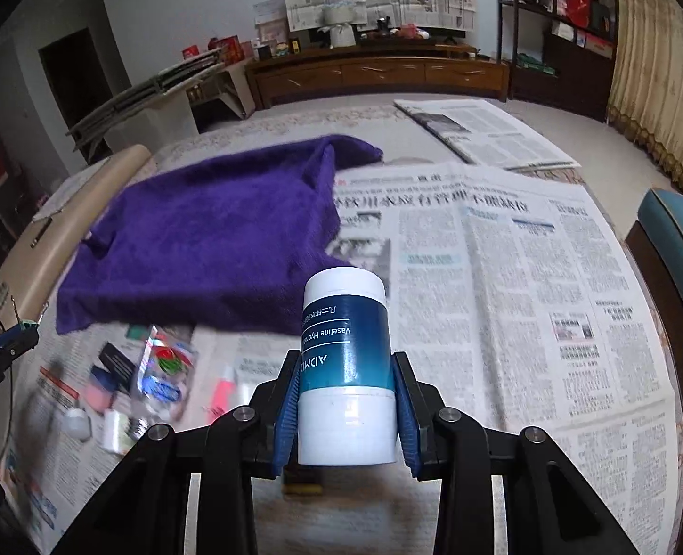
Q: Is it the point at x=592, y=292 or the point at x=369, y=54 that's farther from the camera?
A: the point at x=369, y=54
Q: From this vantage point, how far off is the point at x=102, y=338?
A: 0.215 m
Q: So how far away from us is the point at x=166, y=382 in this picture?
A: 0.156 m
